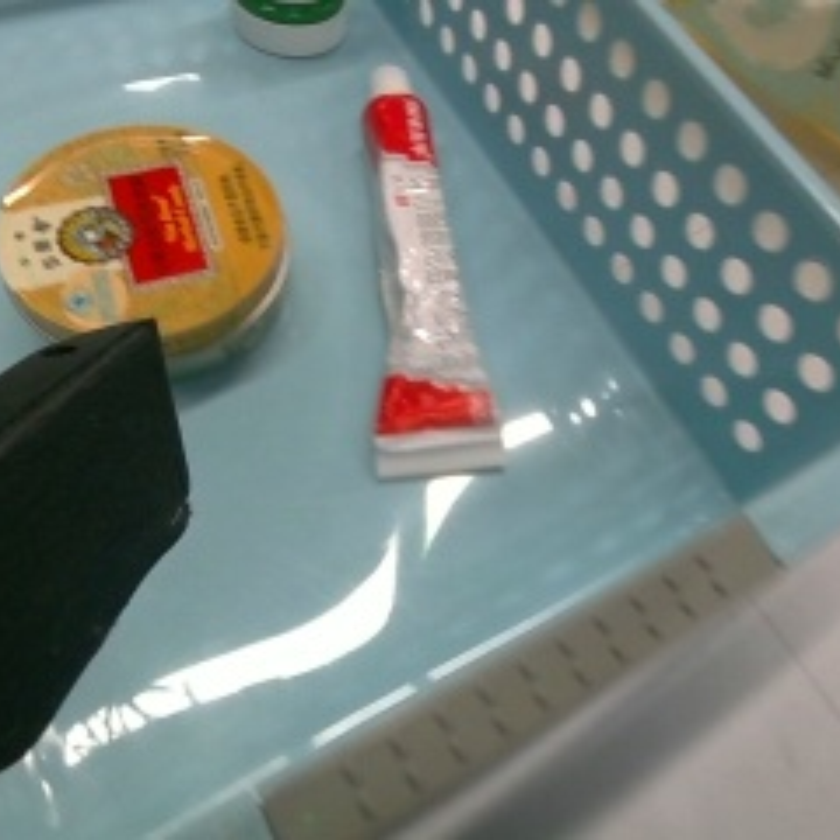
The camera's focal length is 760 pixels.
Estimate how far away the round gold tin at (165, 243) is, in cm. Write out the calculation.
Real size ≈ 7.0 cm
Edge pixels: (3, 203), (284, 273)
Size in pixels = √((284 − 3)² + (273 − 203)²) = 290 px
Depth = focal length × real size / size in pixels = 760 × 7.0 / 290 = 18.3 cm
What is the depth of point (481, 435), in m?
0.199
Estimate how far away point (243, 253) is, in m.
0.193
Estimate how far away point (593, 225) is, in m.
0.220
